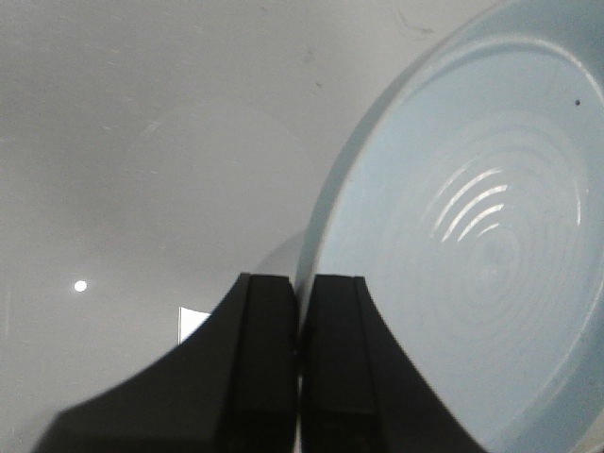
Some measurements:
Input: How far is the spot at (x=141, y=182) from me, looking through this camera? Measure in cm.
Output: About 23.1 cm from the camera.
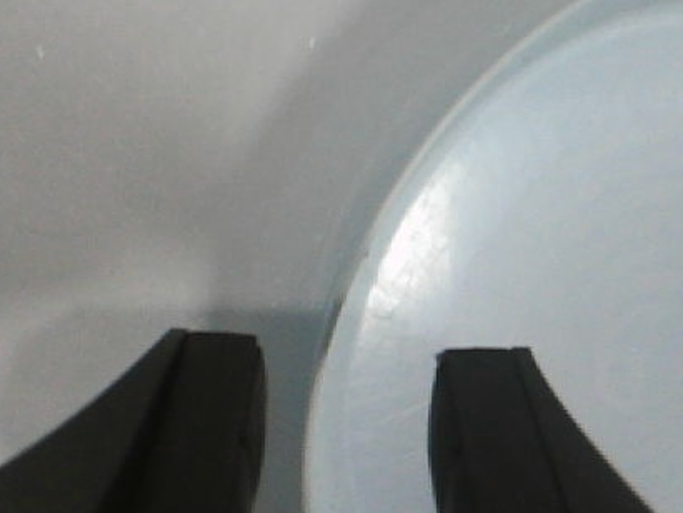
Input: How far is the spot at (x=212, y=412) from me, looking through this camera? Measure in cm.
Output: About 9.8 cm from the camera.
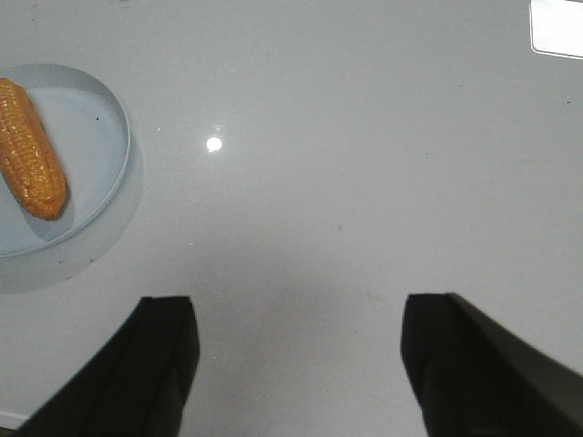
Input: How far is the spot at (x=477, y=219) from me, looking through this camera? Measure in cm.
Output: About 37.7 cm from the camera.
